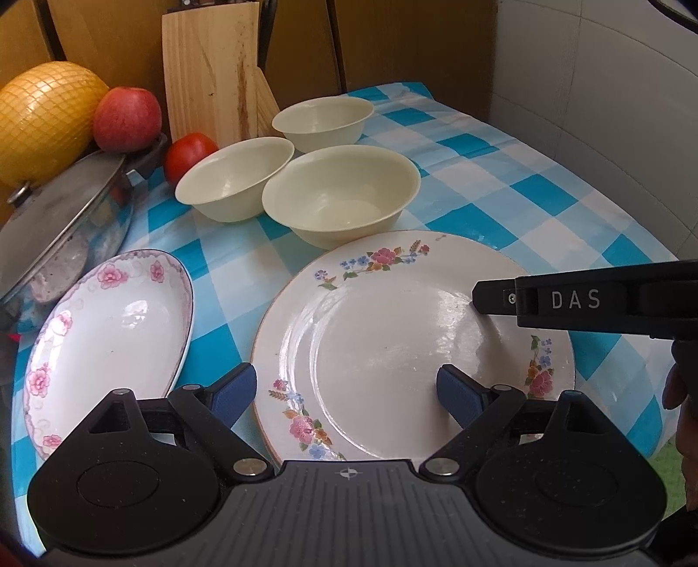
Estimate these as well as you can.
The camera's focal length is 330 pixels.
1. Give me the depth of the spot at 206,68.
The camera is 27.3 cm from the spot at 206,68.
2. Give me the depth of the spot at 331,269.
The camera is 20.5 cm from the spot at 331,269.
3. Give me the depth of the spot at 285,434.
The camera is 14.8 cm from the spot at 285,434.
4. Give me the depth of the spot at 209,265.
The camera is 25.1 cm from the spot at 209,265.
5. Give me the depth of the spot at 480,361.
The camera is 16.6 cm from the spot at 480,361.
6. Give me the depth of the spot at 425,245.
The camera is 20.5 cm from the spot at 425,245.
